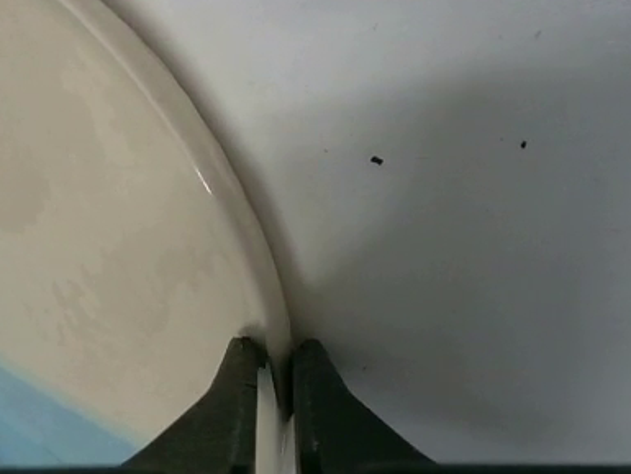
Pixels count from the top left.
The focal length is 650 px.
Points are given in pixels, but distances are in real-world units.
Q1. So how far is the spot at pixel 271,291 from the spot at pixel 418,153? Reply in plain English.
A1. ~5 cm

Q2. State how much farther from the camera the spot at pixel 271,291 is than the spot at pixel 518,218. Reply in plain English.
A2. 3 cm behind.

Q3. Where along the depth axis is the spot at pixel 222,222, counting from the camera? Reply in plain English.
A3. 13 cm or so.

